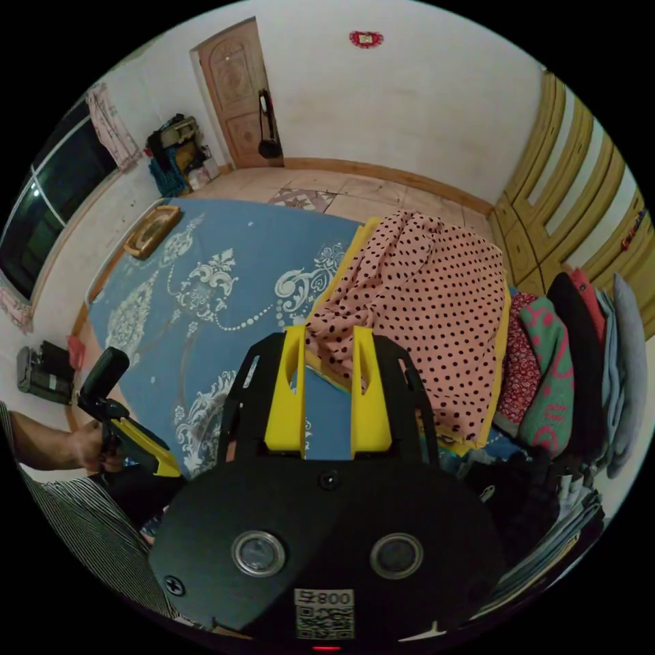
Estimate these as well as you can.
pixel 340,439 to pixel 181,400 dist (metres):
0.55
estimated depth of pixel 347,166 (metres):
2.05
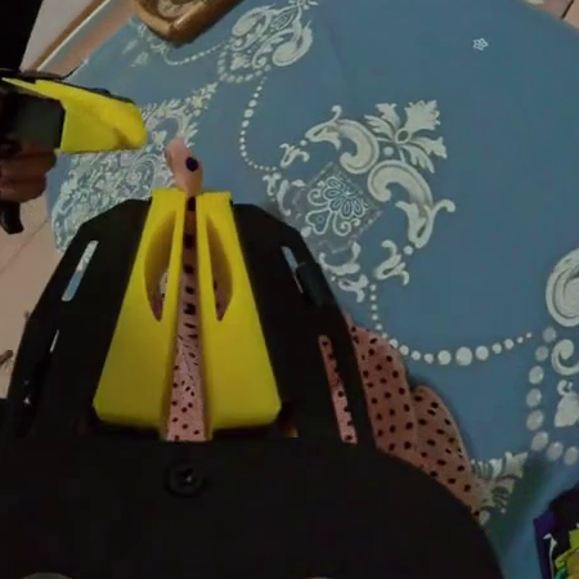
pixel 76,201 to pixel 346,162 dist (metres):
0.68
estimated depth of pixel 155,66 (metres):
0.81
